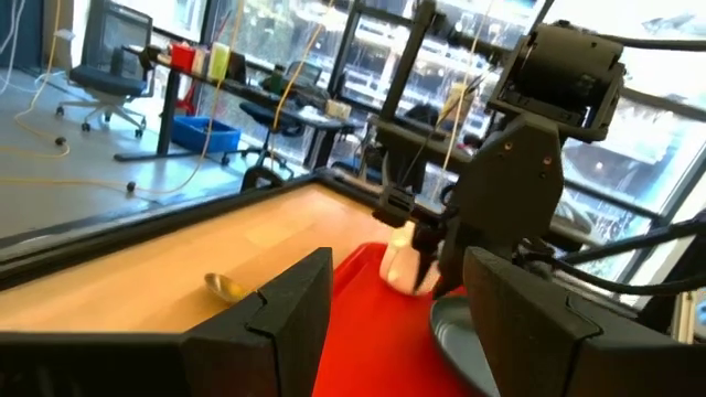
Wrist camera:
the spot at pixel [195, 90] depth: 3.66 m
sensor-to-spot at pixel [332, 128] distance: 2.27 m
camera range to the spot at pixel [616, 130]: 2.98 m
